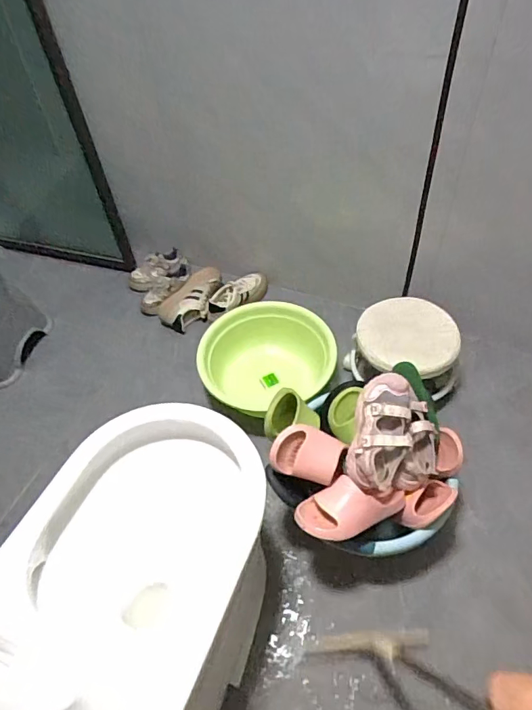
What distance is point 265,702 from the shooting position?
88.7cm

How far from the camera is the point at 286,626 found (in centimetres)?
96.8

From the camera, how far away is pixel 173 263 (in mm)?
1639

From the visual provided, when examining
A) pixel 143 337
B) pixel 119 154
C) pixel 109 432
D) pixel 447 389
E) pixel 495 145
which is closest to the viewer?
pixel 109 432

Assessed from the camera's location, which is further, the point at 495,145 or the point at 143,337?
the point at 143,337

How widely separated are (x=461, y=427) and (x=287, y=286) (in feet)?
2.427

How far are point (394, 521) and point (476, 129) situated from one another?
813 millimetres

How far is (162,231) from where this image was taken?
166.3cm

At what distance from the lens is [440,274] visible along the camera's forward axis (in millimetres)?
1335

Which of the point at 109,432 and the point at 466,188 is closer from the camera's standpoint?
the point at 109,432

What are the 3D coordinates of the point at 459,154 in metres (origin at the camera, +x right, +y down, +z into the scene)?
(0.415, -0.430, 1.015)

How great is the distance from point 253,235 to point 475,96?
73.3 cm

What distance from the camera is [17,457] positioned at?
129.5 centimetres

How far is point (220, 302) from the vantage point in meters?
1.505

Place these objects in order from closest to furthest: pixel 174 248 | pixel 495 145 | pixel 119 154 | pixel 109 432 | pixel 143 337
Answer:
pixel 109 432 < pixel 495 145 < pixel 119 154 < pixel 143 337 < pixel 174 248

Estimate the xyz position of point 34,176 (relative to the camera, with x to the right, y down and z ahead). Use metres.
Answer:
(-0.758, -0.585, 1.555)

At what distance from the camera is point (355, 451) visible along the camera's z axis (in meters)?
0.902

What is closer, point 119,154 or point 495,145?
point 495,145

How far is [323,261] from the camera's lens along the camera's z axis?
154.8cm

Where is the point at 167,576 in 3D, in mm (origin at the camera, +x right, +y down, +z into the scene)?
(-185, 414, 888)

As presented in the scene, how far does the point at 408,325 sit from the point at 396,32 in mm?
627

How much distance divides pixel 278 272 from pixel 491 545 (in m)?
1.008

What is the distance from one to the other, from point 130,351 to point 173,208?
0.486m
